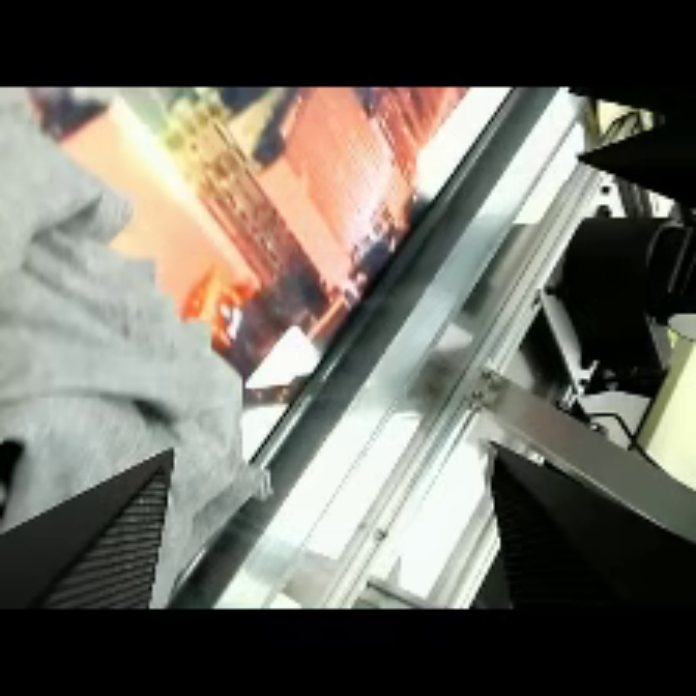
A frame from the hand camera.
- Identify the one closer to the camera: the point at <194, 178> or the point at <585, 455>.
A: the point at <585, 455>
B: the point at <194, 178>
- B
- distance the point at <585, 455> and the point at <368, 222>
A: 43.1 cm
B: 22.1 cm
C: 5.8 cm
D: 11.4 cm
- B
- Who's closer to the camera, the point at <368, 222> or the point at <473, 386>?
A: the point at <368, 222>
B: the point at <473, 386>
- A
